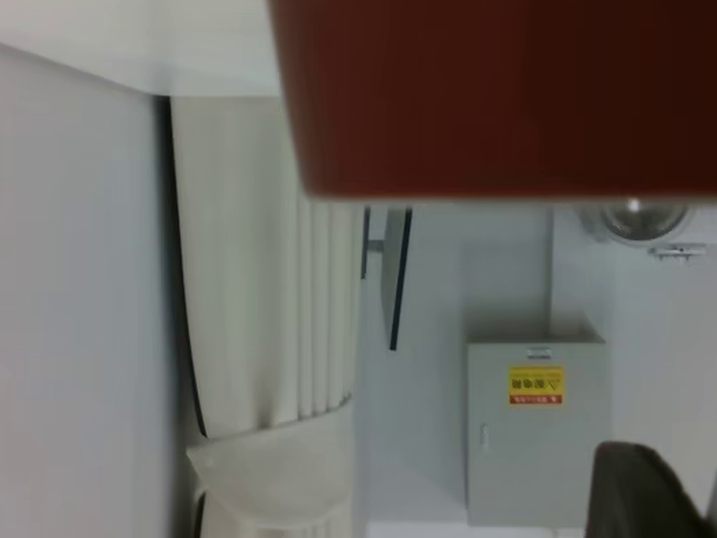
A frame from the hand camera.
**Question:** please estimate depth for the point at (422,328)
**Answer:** approximately 302.9 centimetres

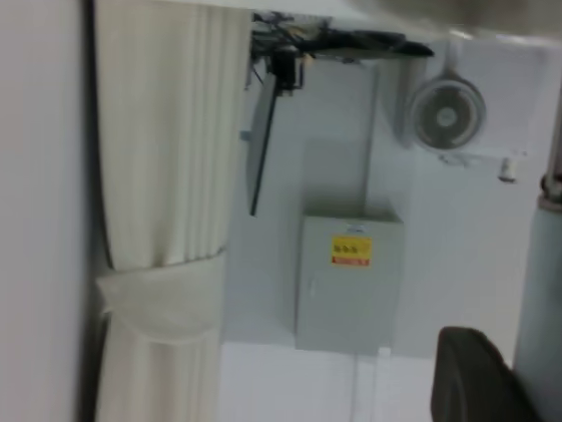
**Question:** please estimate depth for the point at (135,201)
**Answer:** approximately 70.5 centimetres

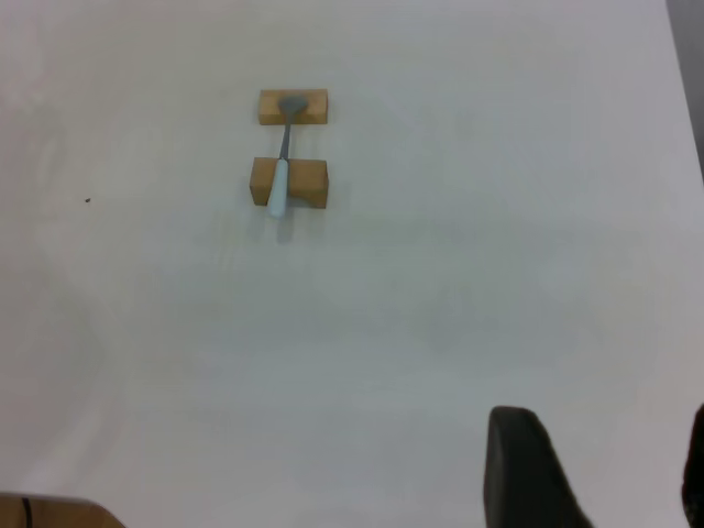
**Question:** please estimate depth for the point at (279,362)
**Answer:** approximately 48.7 centimetres

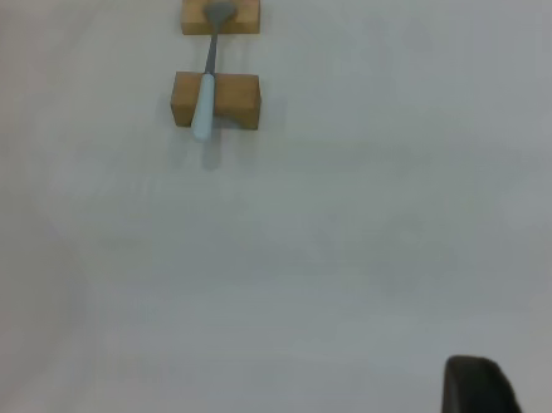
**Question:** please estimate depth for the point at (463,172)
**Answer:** approximately 52.8 centimetres

